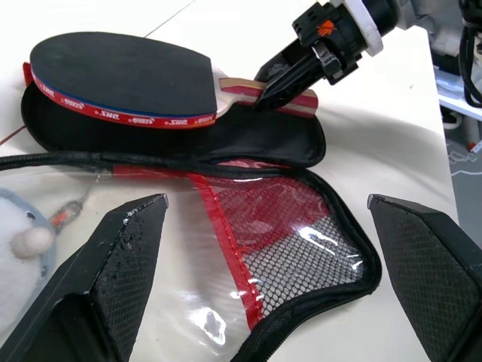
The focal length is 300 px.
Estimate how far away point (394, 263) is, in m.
0.087
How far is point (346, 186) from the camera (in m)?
0.274
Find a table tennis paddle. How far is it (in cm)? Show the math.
Position in the image: (117, 78)
Edges: (31, 63), (255, 101)
Size in pixels = sqrt((255 - 31)^2 + (101 - 63)^2) = 227 px
Physical size ≈ 17.8 cm
Distance from the camera = focal length * physical size / size in pixels = 300 * 17.8 / 227 = 23.5 cm
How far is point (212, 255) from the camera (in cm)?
20.8
